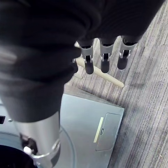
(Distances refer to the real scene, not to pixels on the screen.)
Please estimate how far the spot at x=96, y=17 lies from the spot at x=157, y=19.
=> About 53.6 centimetres.
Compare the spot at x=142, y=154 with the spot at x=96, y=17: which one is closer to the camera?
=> The nearer one is the spot at x=96, y=17.
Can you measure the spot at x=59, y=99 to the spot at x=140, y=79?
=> I'd say 42.2 centimetres.
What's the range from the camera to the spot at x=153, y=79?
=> The spot at x=153, y=79 sits about 38.1 centimetres away.
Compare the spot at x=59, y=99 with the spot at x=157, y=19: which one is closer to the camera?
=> Closer: the spot at x=59, y=99
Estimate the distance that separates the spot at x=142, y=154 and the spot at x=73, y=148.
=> Straight line: 22.3 centimetres.
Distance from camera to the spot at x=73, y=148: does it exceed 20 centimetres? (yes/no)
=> yes
